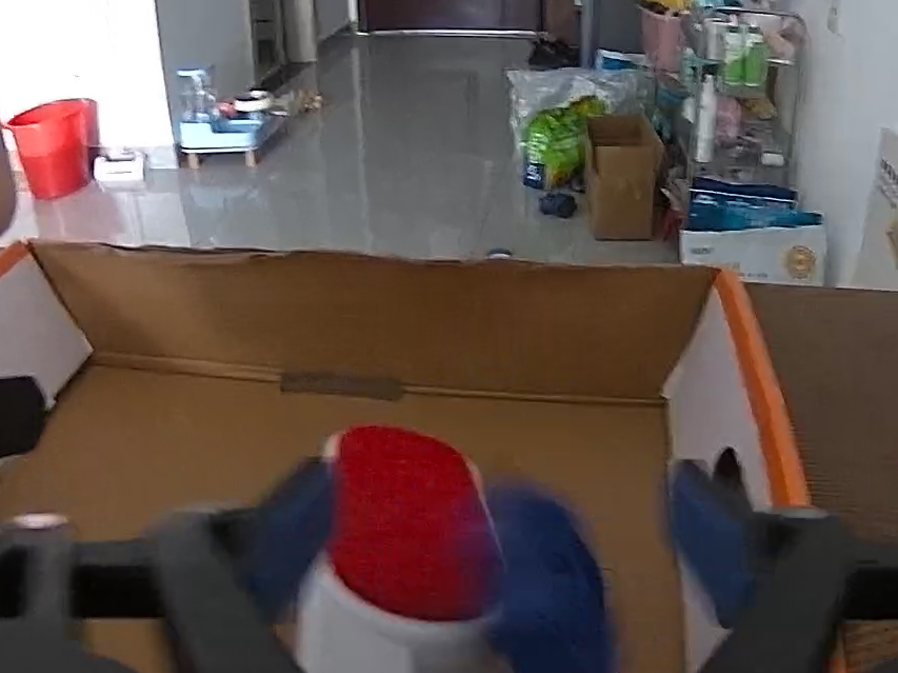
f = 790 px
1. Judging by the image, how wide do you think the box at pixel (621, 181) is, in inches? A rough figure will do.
8 in
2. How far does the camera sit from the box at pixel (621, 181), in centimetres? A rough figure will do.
208 cm
